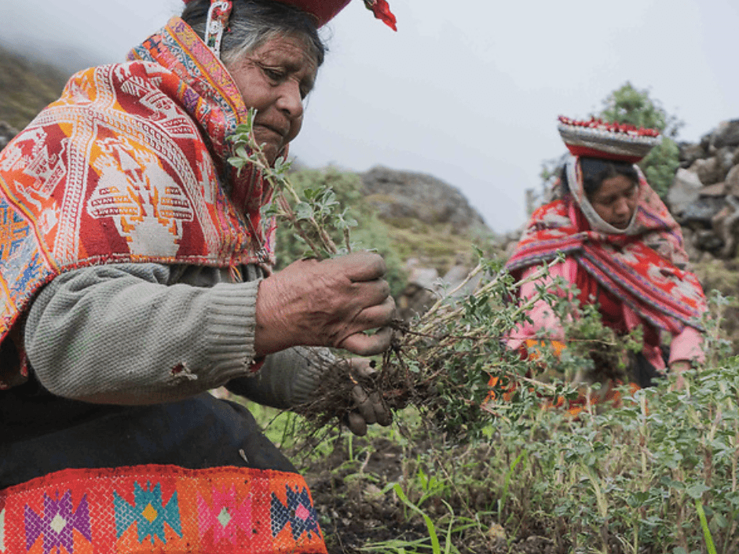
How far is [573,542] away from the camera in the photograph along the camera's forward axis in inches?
81.0

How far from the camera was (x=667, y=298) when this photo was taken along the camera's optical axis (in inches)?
176

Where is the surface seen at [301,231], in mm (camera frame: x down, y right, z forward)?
(-105, -160, 1723)

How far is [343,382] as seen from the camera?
7.21 ft

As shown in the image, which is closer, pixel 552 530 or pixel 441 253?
pixel 552 530

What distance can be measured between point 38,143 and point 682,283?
151 inches

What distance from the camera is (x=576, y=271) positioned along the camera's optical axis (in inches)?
183

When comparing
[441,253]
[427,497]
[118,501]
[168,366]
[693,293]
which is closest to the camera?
[168,366]

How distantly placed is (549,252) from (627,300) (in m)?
0.53

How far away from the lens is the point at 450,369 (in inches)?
83.2

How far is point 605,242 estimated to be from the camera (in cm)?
468

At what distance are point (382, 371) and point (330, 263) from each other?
56 cm

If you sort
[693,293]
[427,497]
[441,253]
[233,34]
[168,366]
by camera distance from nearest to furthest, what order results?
[168,366]
[233,34]
[427,497]
[693,293]
[441,253]

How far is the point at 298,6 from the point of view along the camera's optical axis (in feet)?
7.49

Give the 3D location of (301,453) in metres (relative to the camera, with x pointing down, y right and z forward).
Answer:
(0.61, -0.24, 2.53)

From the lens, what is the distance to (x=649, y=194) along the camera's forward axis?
478 centimetres

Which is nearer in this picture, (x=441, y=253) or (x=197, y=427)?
(x=197, y=427)

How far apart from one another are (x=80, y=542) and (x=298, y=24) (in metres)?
1.60

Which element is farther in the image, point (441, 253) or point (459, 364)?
point (441, 253)

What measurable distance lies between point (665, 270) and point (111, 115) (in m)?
3.63

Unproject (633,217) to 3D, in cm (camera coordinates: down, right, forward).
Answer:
(-35, 157, 462)

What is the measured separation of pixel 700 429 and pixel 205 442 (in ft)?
4.17

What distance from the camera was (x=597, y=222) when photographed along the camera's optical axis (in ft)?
15.0
